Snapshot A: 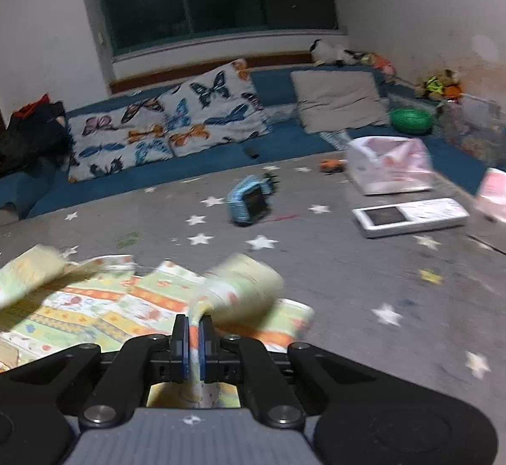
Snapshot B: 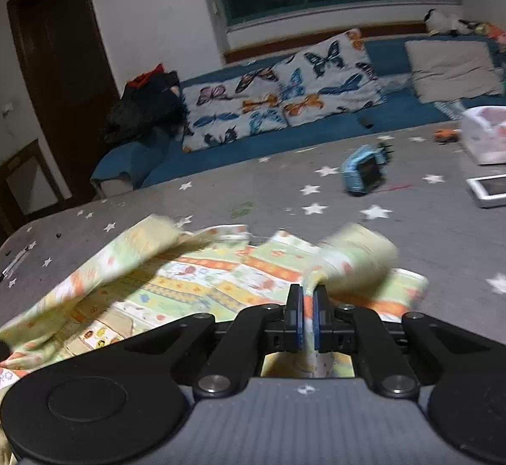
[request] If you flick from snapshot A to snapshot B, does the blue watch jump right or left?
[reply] right
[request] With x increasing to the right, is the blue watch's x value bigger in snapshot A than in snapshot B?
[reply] no
